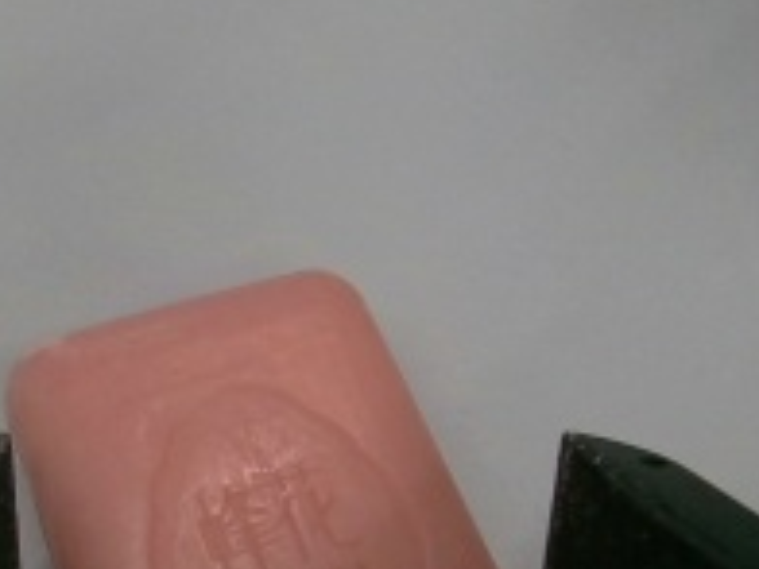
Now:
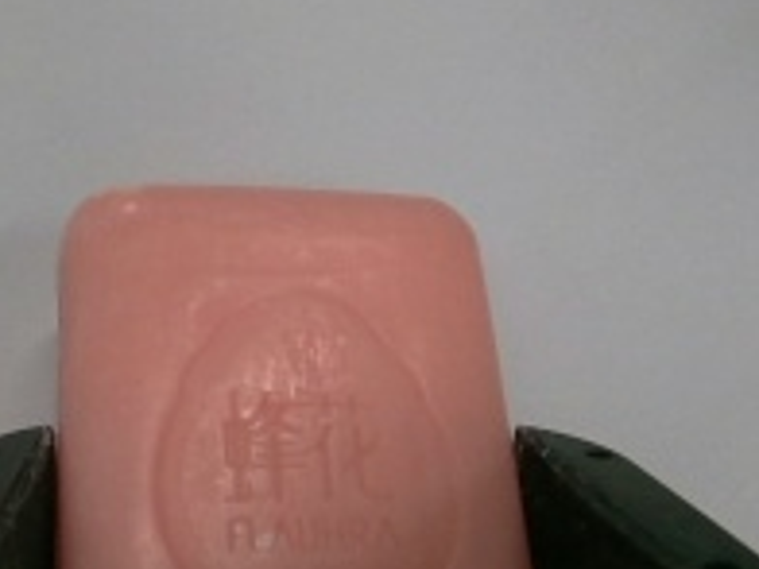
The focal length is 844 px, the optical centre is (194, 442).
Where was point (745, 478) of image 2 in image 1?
hidden
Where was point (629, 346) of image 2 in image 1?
[571, 397]
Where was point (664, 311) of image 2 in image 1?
[603, 363]
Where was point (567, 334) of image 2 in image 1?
[513, 389]
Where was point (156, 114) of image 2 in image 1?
[131, 212]
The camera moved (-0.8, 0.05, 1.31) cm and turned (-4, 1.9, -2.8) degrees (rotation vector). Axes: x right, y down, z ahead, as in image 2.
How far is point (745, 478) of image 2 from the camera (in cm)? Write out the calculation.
In image 1: hidden, so can't triangulate
Estimated depth ~ 12.7 cm
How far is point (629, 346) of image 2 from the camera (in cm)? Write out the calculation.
In image 1: (571, 397)
Lens distortion: small
Corrected for the turn = (571, 397) rotated by (4, -1.9, 2.8) degrees = (543, 356)
Shift in x = 543 - 629 = -86 px
Pixels from centre = 543 - 194 = 349 px
Depth = (focal length * move right - pixels from centre * move ahead) / shift = (844 * (-0.8) - 349 * 1.31) / (-86) = (-675.2 - 457.19) / (-86) = -1132.39 / (-86) = 13.2 cm
